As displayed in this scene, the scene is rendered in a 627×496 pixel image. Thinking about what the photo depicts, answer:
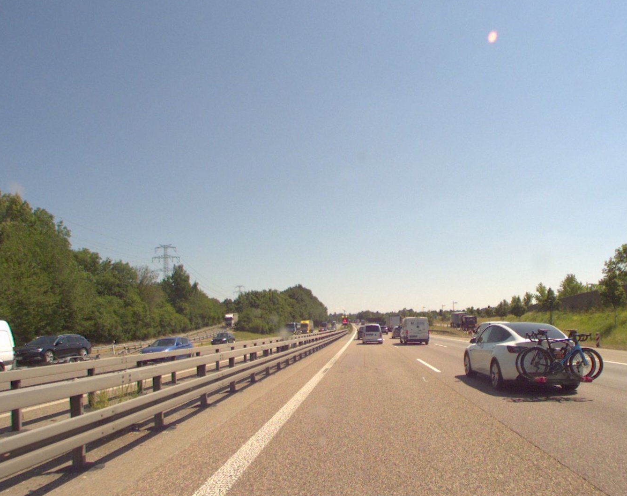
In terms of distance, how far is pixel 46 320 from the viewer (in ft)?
173

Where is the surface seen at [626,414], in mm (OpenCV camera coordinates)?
(5323, 2735, 6876)

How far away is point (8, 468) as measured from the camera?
3.67m

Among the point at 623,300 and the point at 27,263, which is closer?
the point at 623,300

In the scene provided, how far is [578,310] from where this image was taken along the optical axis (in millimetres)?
55911

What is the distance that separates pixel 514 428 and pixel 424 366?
10828mm

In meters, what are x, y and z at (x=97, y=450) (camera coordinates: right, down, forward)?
(-2.71, 2.54, 5.72)

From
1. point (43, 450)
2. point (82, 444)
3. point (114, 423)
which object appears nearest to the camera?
point (43, 450)

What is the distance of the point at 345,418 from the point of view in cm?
747

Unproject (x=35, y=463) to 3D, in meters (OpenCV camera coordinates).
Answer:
(-2.39, 1.85, 3.95)

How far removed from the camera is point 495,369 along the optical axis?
1017cm

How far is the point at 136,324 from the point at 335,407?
261 ft

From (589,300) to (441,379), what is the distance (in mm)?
51599

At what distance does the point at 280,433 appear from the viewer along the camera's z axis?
6388 mm

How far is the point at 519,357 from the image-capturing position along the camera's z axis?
8847mm

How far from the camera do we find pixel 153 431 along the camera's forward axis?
6.81 metres

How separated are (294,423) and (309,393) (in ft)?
10.6

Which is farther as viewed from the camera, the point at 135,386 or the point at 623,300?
the point at 623,300

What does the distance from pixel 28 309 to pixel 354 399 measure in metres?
47.6

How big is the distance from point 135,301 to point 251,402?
7784 centimetres

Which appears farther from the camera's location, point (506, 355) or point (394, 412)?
point (506, 355)

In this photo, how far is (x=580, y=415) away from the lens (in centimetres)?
679

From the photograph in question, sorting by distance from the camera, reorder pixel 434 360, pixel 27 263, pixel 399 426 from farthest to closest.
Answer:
1. pixel 27 263
2. pixel 434 360
3. pixel 399 426
